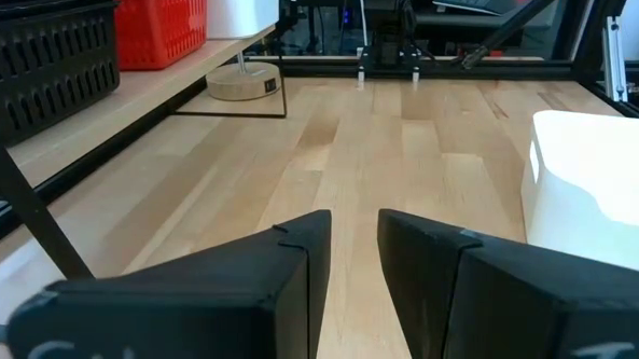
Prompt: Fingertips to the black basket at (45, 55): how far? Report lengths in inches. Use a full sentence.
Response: The distance from the fingertips to the black basket at (45, 55) is 8 in.

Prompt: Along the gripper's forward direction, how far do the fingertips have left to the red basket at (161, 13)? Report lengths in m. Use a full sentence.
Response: Looking down the gripper's axis, the fingertips are behind the red basket at (161, 13) by 0.22 m.

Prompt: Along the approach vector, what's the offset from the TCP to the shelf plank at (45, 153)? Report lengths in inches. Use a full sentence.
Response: The fingertips would come level with the shelf plank at (45, 153) after a forward move of 3 in.

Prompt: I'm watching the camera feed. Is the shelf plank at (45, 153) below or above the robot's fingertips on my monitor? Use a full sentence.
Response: The shelf plank at (45, 153) appears above the robot's fingertips in the shot.

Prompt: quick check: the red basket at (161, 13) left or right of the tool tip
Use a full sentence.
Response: The lateral correction needed for the red basket at (161, 13) is to the left.

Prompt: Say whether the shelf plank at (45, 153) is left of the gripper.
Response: yes

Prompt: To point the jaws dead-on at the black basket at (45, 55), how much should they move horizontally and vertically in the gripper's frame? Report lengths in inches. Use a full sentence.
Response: In gripper coordinates, pointing the fingers straight at the black basket at (45, 55) calls for a shift of 6 in to the left and 2 in up.

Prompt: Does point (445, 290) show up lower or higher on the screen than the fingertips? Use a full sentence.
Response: In the picture, point (445, 290) appears lower than the fingertips.

